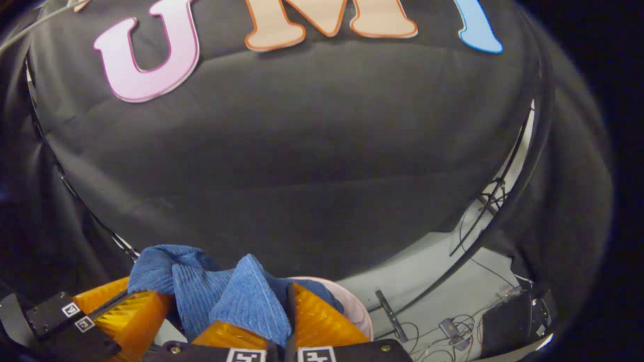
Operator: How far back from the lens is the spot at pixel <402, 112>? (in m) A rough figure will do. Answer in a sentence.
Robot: The camera sees the spot at pixel <402, 112> at a depth of 0.46 metres.
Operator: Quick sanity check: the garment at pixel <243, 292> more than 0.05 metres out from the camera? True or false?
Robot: true
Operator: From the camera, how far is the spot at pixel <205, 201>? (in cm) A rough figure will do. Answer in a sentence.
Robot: The distance from the camera to the spot at pixel <205, 201> is 51 centimetres.
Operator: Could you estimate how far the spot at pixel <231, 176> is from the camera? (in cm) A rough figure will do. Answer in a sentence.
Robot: The spot at pixel <231, 176> is at a depth of 49 centimetres.
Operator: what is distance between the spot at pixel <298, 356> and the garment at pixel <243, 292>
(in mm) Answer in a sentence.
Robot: The Euclidean distance from the spot at pixel <298, 356> to the garment at pixel <243, 292> measures 57 millimetres.
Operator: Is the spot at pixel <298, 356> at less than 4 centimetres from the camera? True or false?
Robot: false
